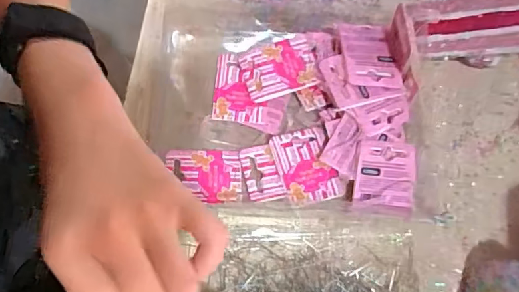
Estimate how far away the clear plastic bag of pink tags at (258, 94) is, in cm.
35.5
